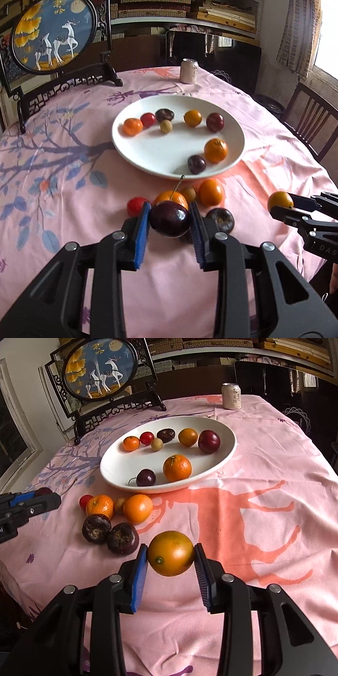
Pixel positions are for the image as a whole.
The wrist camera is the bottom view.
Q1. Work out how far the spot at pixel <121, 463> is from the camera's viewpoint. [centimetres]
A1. ~30.7 centimetres

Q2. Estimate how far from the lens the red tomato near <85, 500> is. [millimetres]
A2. ~237 millimetres

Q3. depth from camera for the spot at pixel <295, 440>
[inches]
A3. ~9.8 inches

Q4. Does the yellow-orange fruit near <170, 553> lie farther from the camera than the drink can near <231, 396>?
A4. no

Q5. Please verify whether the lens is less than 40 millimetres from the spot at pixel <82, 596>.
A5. no

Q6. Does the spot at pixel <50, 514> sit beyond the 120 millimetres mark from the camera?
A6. yes

